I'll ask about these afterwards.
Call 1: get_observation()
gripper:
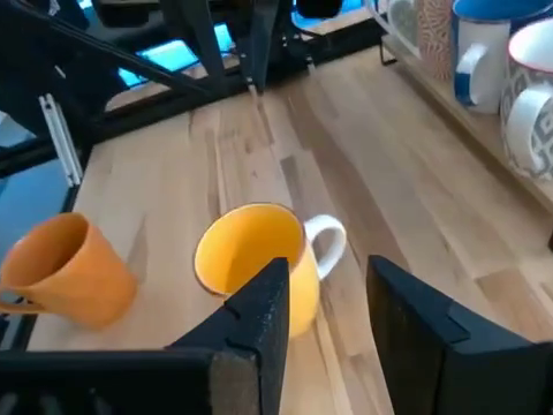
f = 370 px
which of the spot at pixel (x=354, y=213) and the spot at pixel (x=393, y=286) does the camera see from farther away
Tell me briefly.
The spot at pixel (x=354, y=213).
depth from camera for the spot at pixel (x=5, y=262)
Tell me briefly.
0.36 meters.
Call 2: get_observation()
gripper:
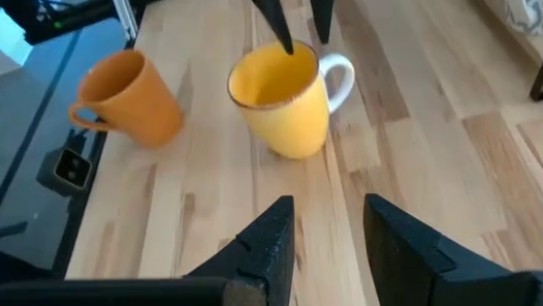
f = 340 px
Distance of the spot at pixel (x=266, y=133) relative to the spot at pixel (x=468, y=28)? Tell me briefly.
Straight line: 0.29 meters.
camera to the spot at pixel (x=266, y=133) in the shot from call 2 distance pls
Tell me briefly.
Depth: 0.32 meters.
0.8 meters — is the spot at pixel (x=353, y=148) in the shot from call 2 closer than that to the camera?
yep
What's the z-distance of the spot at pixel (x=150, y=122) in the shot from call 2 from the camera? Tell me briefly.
0.42 meters from the camera.
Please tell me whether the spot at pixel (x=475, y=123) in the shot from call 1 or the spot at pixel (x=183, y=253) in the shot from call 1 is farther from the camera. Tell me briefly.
The spot at pixel (x=183, y=253) in the shot from call 1, I'd say.
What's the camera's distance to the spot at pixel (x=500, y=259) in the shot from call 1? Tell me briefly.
Its depth is about 0.32 meters.
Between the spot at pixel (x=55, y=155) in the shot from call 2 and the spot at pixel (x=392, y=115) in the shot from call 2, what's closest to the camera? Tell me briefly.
The closer one is the spot at pixel (x=392, y=115) in the shot from call 2.
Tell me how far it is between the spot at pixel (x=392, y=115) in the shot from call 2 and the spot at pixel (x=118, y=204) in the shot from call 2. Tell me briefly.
Somewhere around 0.34 meters.
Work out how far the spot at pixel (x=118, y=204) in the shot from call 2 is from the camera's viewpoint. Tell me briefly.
Depth: 0.42 meters.
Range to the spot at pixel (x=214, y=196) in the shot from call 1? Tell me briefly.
0.49 meters from the camera.
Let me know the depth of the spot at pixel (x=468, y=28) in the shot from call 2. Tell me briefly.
Roughly 0.39 meters.
